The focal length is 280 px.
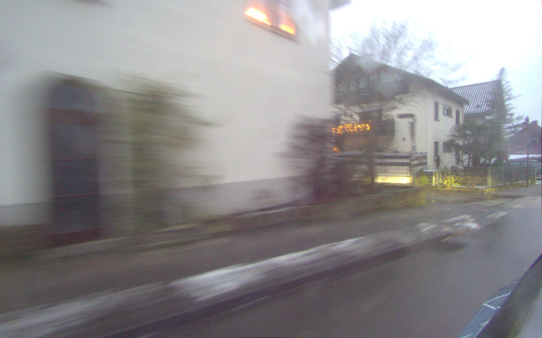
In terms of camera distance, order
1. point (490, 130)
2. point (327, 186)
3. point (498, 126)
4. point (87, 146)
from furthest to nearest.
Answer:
point (498, 126) > point (490, 130) > point (327, 186) > point (87, 146)

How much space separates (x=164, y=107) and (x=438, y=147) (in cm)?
2155

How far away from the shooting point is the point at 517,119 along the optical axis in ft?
70.2

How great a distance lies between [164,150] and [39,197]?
1.96m

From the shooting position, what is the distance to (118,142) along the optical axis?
465 centimetres

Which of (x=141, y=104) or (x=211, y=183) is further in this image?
(x=211, y=183)

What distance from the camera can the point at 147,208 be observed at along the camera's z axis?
15.7 feet

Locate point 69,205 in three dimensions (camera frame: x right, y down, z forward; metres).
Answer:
(-3.10, 0.60, 4.40)

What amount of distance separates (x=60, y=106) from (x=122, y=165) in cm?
122

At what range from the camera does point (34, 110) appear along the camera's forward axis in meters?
4.12

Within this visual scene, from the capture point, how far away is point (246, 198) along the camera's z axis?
262 inches

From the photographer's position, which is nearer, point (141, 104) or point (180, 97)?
point (141, 104)

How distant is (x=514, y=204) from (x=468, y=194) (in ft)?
8.60

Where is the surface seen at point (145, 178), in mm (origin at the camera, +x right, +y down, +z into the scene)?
(-2024, 205, 4669)

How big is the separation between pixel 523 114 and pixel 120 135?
27235mm

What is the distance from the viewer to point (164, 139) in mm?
4868

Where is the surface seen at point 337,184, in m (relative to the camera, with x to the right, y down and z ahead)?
(2.05, 0.53, 8.14)

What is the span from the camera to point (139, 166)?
15.3 feet

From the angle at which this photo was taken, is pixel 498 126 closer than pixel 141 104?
No

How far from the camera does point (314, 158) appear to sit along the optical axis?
8496mm

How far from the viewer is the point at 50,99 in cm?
428

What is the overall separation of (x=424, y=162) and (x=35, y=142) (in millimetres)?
17218

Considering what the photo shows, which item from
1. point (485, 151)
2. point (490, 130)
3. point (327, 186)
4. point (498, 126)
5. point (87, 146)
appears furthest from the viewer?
point (485, 151)
